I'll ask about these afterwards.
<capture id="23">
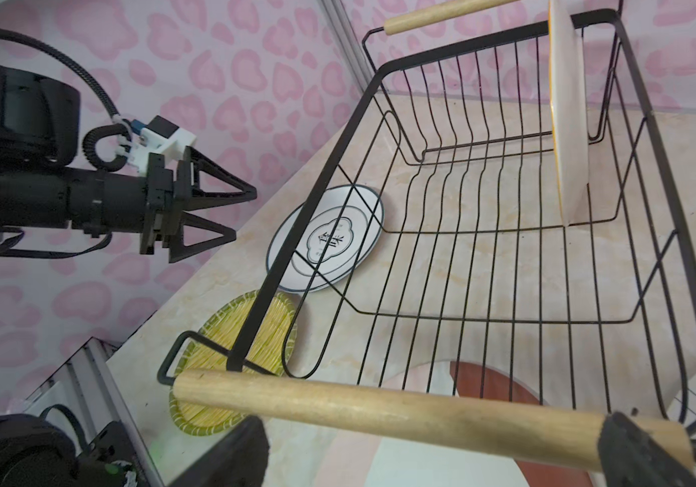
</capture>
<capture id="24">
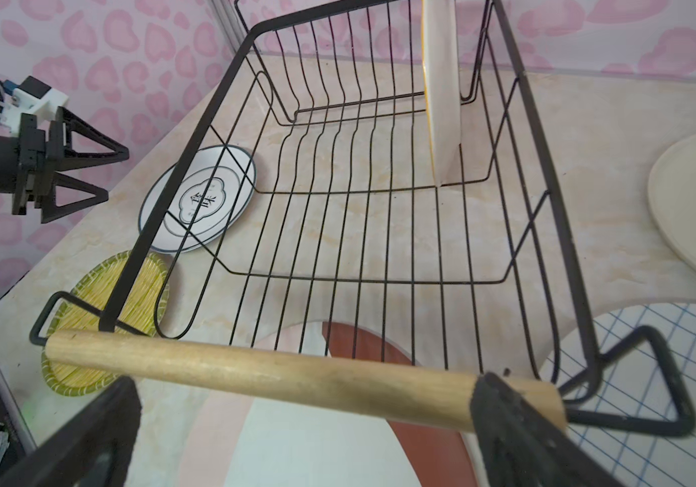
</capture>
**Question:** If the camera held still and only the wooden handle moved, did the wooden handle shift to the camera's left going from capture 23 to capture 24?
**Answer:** yes

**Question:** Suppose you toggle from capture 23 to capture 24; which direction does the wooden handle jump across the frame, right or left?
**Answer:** left

